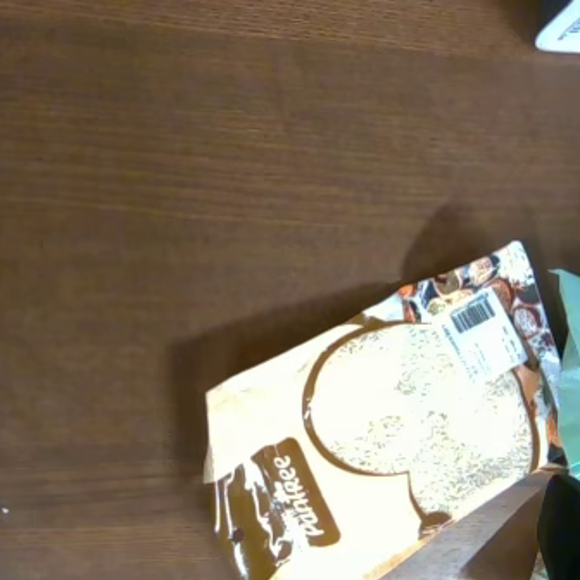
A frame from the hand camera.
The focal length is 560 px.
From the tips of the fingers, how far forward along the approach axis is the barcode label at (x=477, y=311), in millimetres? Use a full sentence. In the gripper's forward direction, the gap from the tips to the barcode label at (x=477, y=311) measures 228 millimeters.
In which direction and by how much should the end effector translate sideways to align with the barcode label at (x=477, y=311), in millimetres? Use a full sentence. Lining my fingers up with the barcode label at (x=477, y=311) takes a sideways move of 125 millimeters to the right.
